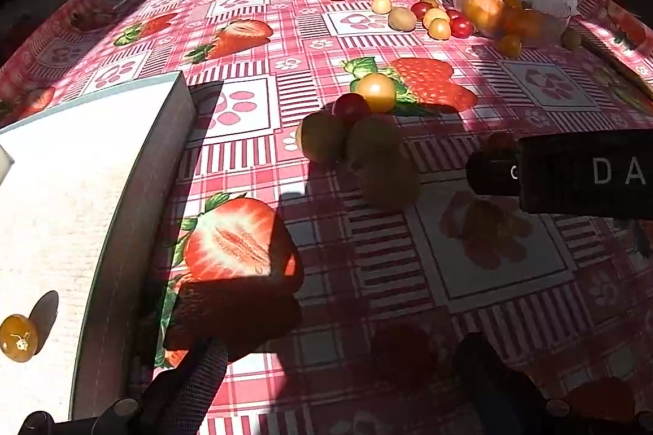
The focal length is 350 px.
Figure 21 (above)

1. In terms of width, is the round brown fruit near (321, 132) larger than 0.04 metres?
nope
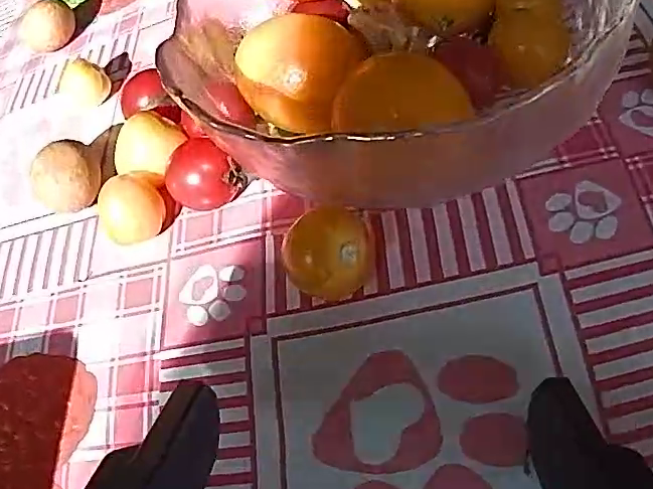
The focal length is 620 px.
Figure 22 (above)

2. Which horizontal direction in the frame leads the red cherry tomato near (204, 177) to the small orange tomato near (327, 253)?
right
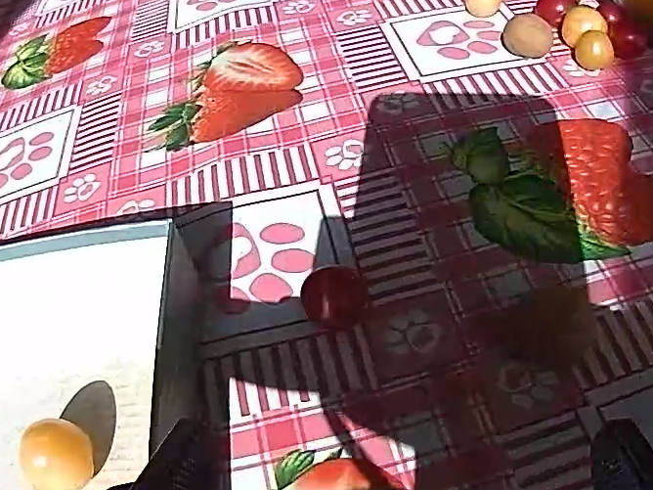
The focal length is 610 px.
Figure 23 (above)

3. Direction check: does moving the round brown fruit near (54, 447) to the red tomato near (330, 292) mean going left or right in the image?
right
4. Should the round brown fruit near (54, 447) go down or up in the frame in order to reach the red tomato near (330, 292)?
up
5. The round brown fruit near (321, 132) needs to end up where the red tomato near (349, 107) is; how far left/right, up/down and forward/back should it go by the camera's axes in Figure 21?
0.014 metres right, 0.019 metres up, 0.015 metres forward
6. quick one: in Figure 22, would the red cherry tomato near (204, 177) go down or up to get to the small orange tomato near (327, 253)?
down
